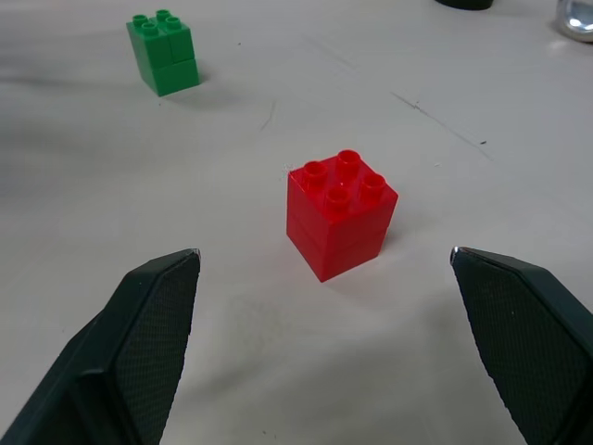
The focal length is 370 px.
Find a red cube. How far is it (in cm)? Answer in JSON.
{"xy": [340, 224], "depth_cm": 12.3}
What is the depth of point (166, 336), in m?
0.075
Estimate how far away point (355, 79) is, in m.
0.261
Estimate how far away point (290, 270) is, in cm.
14.8
